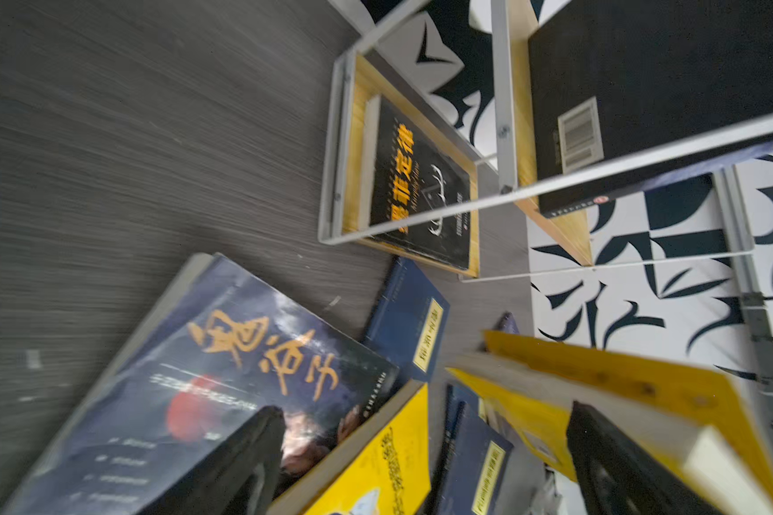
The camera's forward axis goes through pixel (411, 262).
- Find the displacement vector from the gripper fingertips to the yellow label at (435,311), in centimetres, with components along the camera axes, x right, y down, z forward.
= 2.0, 2.5, 34.1
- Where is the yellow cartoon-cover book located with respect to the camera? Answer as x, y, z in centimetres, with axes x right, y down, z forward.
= -4.7, 22.1, 28.8
